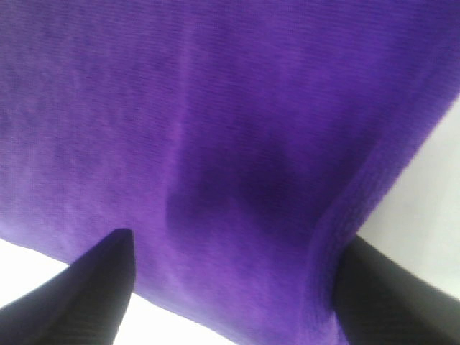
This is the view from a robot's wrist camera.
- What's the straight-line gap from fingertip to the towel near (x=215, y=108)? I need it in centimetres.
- About 4.8cm.
